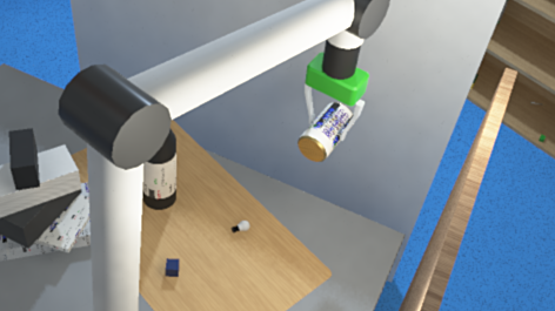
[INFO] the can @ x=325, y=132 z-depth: 1.26 m.
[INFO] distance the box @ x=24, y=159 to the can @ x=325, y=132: 0.57 m.
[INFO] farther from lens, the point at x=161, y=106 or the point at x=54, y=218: The point at x=54, y=218.
